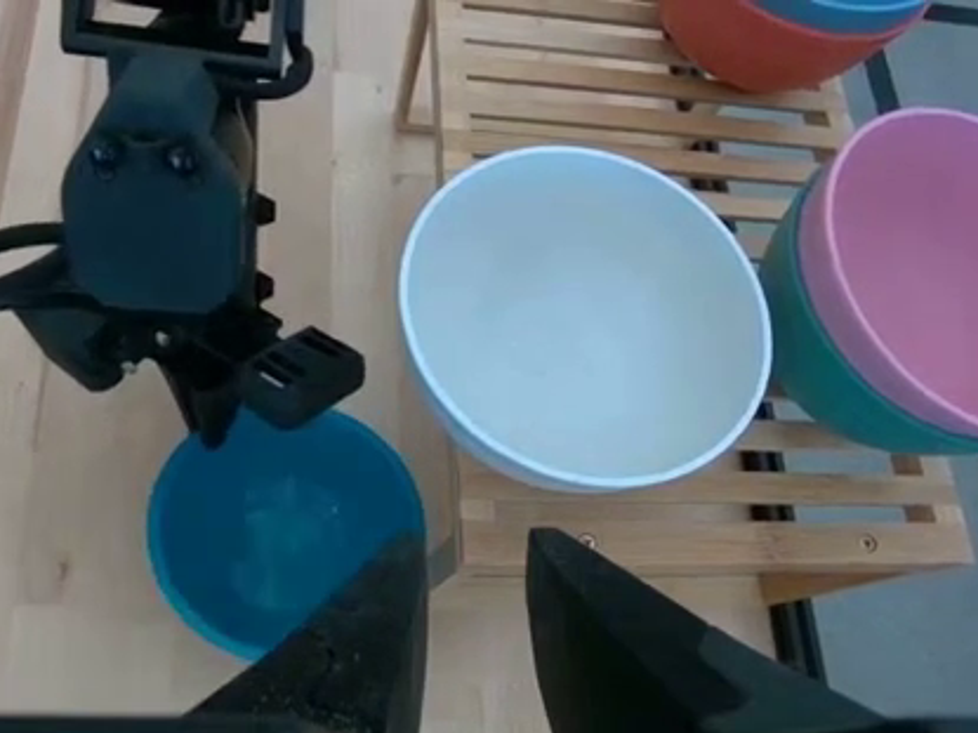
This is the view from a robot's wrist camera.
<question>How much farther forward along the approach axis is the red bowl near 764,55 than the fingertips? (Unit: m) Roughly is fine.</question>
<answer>About 0.34m.</answer>
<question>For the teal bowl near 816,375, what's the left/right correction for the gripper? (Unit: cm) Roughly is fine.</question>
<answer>It comes to 16cm to the right.</answer>
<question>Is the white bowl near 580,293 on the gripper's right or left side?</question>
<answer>Easy: right.</answer>
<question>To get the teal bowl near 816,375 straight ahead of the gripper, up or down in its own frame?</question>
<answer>The gripper should go down.</answer>
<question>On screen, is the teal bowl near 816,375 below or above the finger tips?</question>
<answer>The teal bowl near 816,375 appears above the finger tips in the image.</answer>
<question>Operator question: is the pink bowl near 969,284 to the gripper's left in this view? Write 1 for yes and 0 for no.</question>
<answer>0</answer>
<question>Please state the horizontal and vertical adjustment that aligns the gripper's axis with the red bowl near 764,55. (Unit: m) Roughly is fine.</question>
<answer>It's 0.17m to the right and 0.10m up.</answer>
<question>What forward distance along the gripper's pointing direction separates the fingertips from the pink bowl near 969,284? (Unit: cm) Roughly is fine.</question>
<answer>26cm from the fingertips.</answer>
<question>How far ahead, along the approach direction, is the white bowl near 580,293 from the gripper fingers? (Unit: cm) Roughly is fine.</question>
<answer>Estimated 25cm.</answer>
